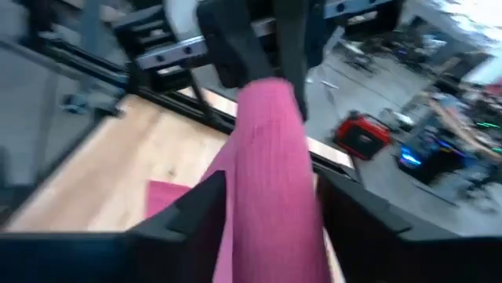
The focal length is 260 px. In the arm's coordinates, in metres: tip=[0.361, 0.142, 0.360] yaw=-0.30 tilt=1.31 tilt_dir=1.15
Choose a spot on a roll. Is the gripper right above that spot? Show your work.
Roll: at (270, 141)
Spot straight below the gripper: (274, 183)
Error right in the image ≈ -0.012 m
Error up in the image ≈ -0.001 m
Image right, in the arm's axes = (cos(yaw), sin(yaw)) = (cos(-0.30), sin(-0.30)) = (0.955, -0.296)
Image up, in the arm's axes = (-sin(yaw), cos(yaw)) = (0.296, 0.955)
Move = error right · image right + error up · image up = -0.012 · (0.955, -0.296) + (-0.001) · (0.296, 0.955) = (-0.012, 0.003) m
Target = tip + move = (0.361, 0.142) + (-0.012, 0.003) = (0.349, 0.145) m
Length of the move = √((-0.012)² + 0.003²) = 0.012 m
Lined up (within 0.02 m)? 0.012 < 0.02, so yes
